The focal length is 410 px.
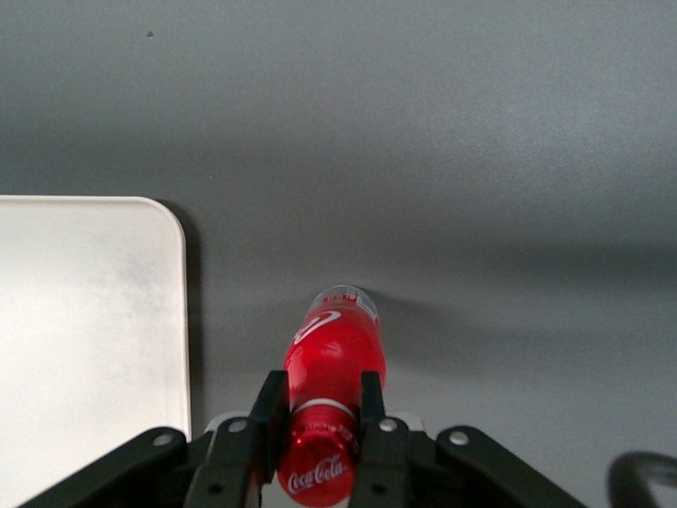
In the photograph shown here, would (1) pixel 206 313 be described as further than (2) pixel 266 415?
Yes

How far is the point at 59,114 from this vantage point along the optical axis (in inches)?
11.79

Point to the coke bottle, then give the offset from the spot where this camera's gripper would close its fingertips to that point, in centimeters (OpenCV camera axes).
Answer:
(333, 376), offset (0.6, -0.5, 0.7)

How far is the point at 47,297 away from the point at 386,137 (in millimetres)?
287

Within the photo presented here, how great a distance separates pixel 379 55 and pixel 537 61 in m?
0.111

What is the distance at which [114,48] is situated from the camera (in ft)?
0.964

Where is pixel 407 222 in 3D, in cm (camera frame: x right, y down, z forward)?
(4.7, -2.3, 29.7)

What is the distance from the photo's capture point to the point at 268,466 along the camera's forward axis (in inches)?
4.62

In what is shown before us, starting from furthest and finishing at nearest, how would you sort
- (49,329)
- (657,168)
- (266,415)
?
(49,329) → (657,168) → (266,415)

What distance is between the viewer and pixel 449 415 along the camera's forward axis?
310 mm

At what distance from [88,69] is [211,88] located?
92mm

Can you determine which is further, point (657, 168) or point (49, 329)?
point (49, 329)

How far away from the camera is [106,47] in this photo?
0.964 feet

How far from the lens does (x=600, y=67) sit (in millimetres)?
283

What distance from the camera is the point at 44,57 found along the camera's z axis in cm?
29.6

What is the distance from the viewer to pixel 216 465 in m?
0.088

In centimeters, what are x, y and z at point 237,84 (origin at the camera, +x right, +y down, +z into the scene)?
(-7.7, -12.3, 29.3)

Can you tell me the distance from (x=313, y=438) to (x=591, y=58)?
1.016 feet
